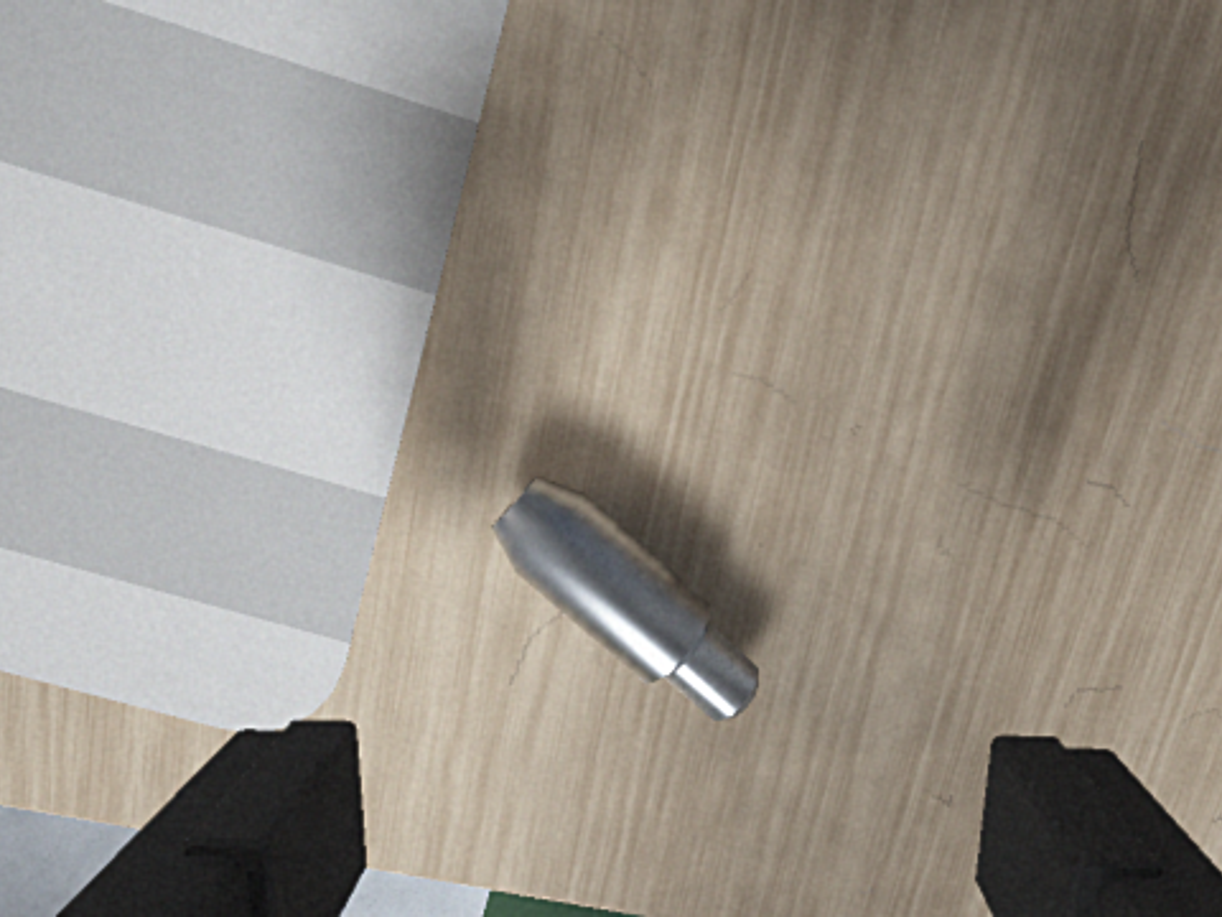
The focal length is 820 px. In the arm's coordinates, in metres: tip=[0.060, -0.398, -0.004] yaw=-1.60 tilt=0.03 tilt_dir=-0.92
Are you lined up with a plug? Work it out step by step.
Plug: at (622, 597)
Going straight down, the gripper lands at: (669, 680)
Offset right in the picture ≈ -0.007 m
Offset up in the picture ≈ 0.017 m
Picture right, in the arm's axes = (cos(yaw), sin(yaw)) = (cos(-1.60), sin(-1.60)) = (-0.029, -1.000)
Picture up, in the arm's axes = (-sin(yaw), cos(yaw)) = (1.000, -0.029)
Move = offset right · picture right + offset up · picture up = -0.007 · (-0.029, -1.000) + 0.017 · (1.000, -0.029) = (0.017, 0.007) m
New position = tip + move = (0.060, -0.398) + (0.017, 0.007) = (0.077, -0.391) m
Length of the move = √(0.017² + 0.007²) = 0.018 m
Lined up (within 0.02 m)? 0.018 < 0.02, so yes
